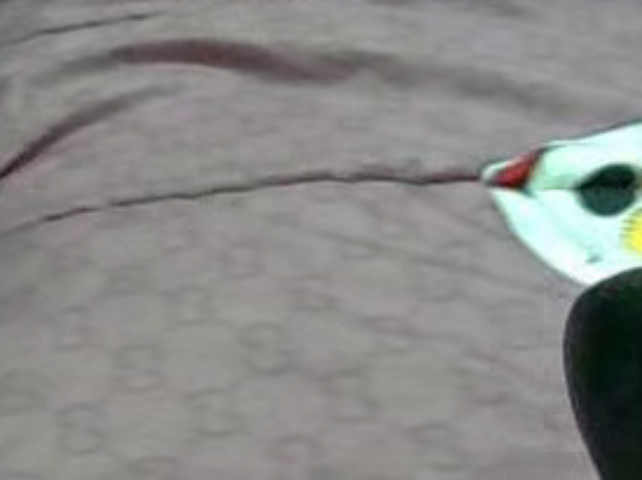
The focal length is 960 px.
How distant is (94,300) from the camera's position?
0.26 m

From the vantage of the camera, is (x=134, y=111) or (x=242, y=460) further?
(x=134, y=111)

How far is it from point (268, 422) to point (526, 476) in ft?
0.19

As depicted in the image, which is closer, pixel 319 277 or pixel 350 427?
pixel 350 427

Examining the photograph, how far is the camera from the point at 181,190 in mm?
304

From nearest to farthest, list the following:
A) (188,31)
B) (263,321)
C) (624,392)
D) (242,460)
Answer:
(624,392) → (242,460) → (263,321) → (188,31)

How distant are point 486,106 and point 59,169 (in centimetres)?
15.1

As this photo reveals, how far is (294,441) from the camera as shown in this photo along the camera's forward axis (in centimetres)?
22.1

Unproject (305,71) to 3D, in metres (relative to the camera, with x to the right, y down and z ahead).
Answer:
(-0.006, -0.063, 0.359)

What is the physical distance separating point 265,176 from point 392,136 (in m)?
0.05

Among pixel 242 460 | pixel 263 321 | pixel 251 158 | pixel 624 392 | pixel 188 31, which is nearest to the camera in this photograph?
pixel 624 392

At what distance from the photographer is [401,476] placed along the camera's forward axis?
21.4 centimetres

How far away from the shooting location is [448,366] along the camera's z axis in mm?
242

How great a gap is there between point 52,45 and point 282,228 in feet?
0.52

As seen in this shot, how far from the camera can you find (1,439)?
226 millimetres

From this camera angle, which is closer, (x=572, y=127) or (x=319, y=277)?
(x=319, y=277)

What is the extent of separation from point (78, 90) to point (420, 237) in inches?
6.00

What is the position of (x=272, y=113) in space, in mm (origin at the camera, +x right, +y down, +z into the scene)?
(-18, -45, 339)

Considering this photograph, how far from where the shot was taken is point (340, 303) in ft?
0.85

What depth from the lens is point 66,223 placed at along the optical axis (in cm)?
29.7

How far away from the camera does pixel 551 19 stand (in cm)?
39.9

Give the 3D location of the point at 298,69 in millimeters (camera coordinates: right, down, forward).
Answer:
(-9, -64, 360)

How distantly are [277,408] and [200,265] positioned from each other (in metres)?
0.06
